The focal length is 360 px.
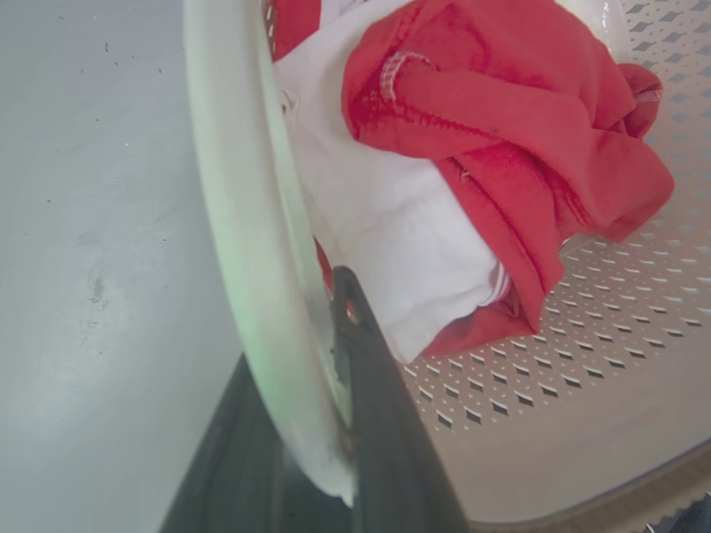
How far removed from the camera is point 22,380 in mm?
255

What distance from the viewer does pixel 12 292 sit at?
247 mm

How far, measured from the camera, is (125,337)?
261mm

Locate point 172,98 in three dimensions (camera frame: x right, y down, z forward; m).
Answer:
(-0.131, -0.120, 0.244)

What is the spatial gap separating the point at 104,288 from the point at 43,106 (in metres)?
0.132

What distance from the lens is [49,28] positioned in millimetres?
207

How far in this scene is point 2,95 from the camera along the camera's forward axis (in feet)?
0.693

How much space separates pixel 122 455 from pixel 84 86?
0.953 feet

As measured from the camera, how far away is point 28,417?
0.262 meters

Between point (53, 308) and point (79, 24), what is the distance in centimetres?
20.0

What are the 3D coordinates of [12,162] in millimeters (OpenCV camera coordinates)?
(-240, -73, 226)

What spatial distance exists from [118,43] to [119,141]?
65mm

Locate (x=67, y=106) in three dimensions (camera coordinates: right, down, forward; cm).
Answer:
(-19.8, -11.0, 22.6)

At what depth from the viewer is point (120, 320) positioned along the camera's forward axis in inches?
10.14

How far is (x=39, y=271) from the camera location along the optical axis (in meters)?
0.250

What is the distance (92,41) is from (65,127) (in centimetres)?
6.1

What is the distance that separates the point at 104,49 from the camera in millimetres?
222

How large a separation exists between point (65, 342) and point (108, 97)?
0.184 m
